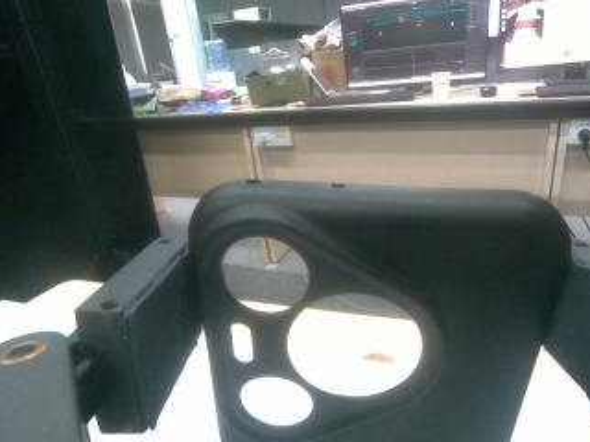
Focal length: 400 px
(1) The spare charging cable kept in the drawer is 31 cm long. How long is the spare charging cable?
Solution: The spare charging cable is 31 cm long.
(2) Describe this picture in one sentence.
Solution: A black phone case with camera cutouts stands upright between dark gripper parts, with a cluttered desk and computer monitors in the background.
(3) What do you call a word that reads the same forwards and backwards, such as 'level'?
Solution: A palindrome
(4) Depth comparison between point (107,94) and the phone case at (456,267): which is farther? Answer in a sentence.
Solution: Point (107,94) is more distant.
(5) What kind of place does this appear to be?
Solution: It looks like an office or lab workspace.
(6) Taking depth into account, what's the distance between the phone case at (456,267) and point (537,166)? Tell me briefly.
Solution: Straight line: 5.1 ft.
